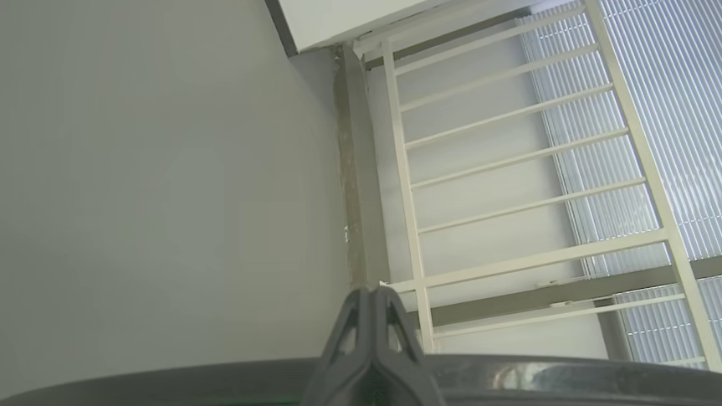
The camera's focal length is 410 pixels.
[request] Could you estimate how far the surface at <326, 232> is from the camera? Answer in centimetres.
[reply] About 124.2 cm.
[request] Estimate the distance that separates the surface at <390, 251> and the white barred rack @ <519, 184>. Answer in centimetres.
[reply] About 47.5 cm.
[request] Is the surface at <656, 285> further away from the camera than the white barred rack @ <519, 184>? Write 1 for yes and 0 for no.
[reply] 0
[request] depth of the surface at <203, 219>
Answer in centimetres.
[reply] About 79.1 cm.
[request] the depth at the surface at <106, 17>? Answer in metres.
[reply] About 0.708 m.
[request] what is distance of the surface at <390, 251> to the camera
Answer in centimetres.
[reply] About 139.1 cm.
